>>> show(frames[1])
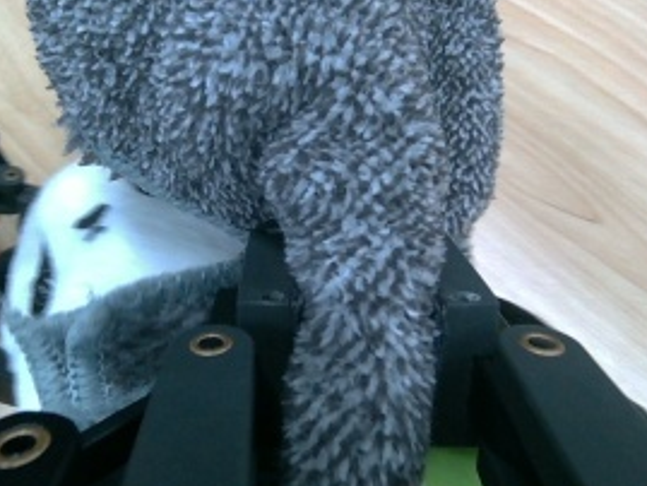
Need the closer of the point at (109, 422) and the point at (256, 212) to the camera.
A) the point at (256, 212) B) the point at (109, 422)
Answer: B) the point at (109, 422)
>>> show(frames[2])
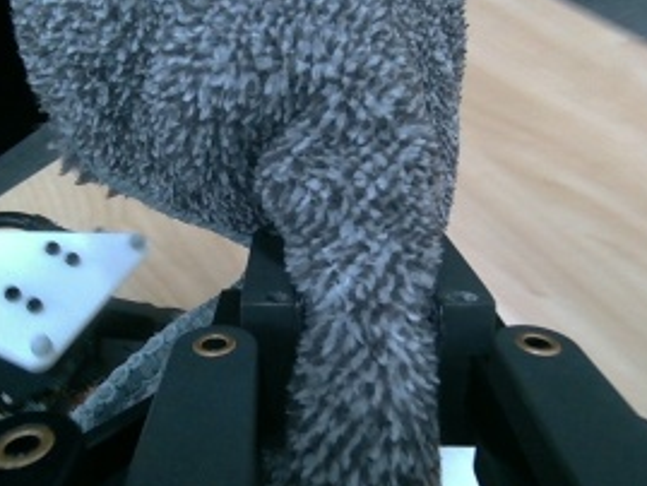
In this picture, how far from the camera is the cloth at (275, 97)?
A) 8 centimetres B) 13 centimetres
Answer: A) 8 centimetres
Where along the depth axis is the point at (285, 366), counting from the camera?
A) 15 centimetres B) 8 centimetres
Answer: B) 8 centimetres
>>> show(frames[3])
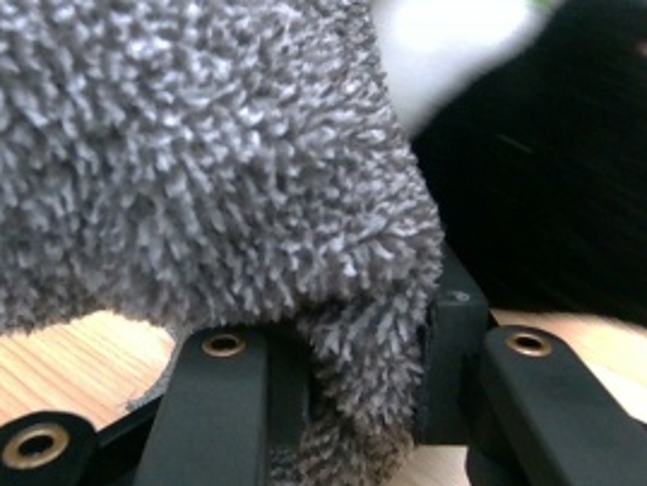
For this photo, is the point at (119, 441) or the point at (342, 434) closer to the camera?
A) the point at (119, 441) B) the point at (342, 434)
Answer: A) the point at (119, 441)
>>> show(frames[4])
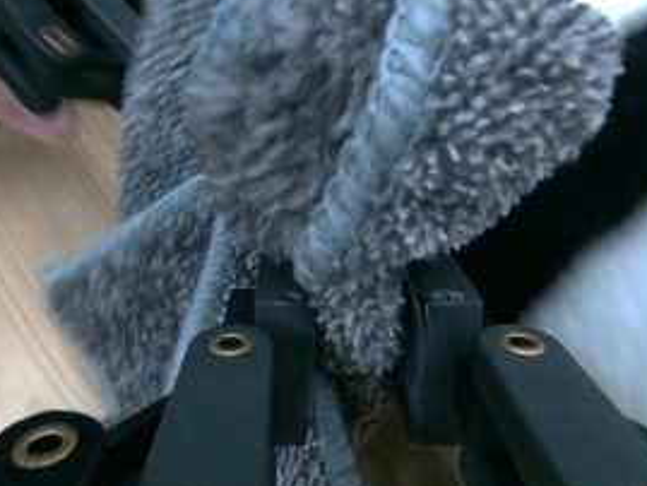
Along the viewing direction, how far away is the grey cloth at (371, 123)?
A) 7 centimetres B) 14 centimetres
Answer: A) 7 centimetres
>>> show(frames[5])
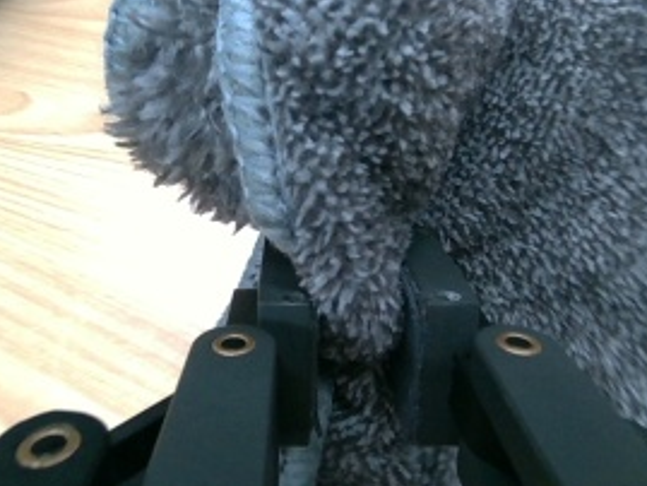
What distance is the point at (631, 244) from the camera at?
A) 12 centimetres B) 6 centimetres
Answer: A) 12 centimetres
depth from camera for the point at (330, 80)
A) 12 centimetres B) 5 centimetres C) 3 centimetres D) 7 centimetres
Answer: D) 7 centimetres
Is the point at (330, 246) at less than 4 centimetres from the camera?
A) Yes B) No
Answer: B) No
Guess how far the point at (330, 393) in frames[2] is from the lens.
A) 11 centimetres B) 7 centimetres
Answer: B) 7 centimetres
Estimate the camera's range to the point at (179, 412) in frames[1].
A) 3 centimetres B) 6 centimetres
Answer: B) 6 centimetres
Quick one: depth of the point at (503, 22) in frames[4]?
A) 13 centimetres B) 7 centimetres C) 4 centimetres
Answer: B) 7 centimetres
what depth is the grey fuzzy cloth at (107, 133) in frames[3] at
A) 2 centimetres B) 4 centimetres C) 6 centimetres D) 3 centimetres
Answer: C) 6 centimetres
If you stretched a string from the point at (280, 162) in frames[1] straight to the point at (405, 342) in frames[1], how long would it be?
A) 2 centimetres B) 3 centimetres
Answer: B) 3 centimetres
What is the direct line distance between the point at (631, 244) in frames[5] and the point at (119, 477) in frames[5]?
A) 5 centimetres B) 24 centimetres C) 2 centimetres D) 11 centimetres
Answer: D) 11 centimetres
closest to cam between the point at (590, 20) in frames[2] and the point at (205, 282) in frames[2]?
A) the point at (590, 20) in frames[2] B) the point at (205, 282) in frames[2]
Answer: B) the point at (205, 282) in frames[2]
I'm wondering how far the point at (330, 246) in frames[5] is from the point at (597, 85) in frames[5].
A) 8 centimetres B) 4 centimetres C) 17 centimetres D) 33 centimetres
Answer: A) 8 centimetres
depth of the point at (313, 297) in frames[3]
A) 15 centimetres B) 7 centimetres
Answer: B) 7 centimetres
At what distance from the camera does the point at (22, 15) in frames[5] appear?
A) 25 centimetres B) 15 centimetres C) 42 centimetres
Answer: A) 25 centimetres
